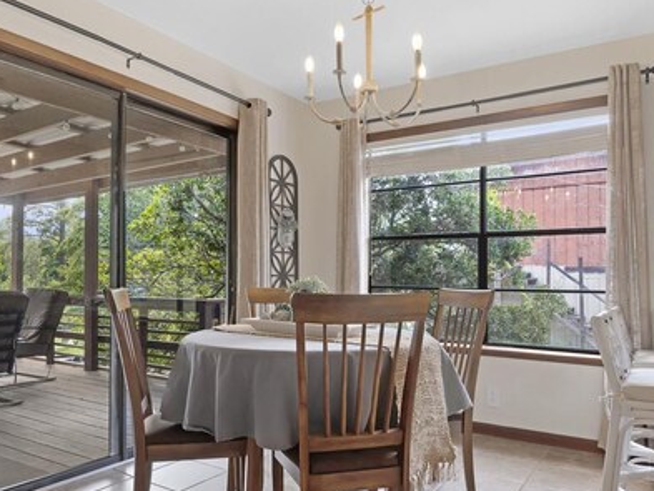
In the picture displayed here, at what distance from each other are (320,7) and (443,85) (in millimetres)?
1327

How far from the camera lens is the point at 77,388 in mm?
3059

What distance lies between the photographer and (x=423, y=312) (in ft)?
5.98

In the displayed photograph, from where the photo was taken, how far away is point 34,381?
2.84 metres

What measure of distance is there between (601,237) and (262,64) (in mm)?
2662

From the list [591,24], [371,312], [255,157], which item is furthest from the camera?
[255,157]

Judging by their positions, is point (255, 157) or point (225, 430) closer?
point (225, 430)

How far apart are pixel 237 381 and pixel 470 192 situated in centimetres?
267

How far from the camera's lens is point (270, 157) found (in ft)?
14.2

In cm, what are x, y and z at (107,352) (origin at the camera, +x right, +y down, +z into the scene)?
(-130, 63, 316)

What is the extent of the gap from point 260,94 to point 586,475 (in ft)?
11.3

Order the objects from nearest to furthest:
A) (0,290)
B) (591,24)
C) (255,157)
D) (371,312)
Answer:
(371,312), (0,290), (591,24), (255,157)

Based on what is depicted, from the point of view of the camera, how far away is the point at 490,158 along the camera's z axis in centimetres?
382

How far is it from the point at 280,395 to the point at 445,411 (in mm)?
679

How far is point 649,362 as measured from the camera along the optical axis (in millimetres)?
2618

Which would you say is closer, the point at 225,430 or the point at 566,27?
the point at 225,430

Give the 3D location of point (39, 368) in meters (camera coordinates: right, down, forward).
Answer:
(-1.55, 0.67, 2.87)

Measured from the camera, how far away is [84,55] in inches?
119

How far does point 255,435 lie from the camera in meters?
1.90

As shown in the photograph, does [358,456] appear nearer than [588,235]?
Yes

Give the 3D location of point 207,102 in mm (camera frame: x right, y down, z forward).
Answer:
(-837, -998, 3794)

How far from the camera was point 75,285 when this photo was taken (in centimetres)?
305

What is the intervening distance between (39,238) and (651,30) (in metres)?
3.79
